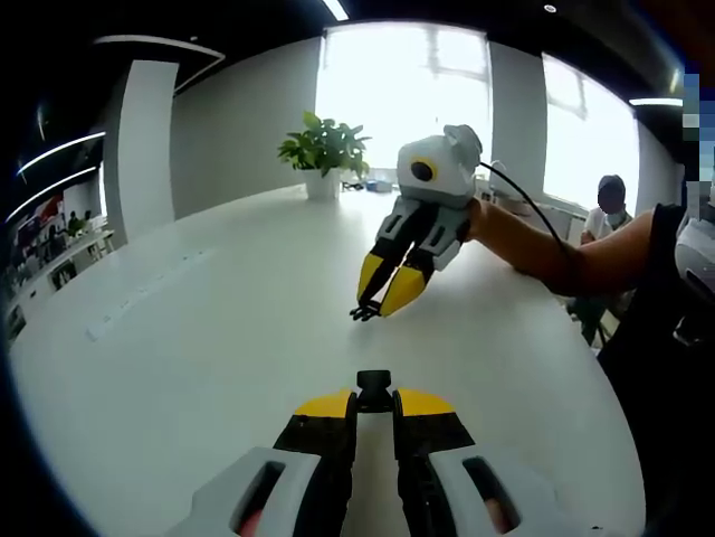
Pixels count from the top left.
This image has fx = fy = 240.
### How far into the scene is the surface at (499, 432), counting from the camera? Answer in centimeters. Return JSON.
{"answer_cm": 11.5}

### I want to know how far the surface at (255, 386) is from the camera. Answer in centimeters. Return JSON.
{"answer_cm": 14.7}

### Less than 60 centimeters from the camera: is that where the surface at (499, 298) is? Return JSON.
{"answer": true}

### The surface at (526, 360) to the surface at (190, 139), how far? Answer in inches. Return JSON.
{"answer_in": 145.5}

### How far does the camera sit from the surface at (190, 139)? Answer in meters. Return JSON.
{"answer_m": 2.037}

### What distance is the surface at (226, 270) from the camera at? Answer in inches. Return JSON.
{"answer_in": 12.4}

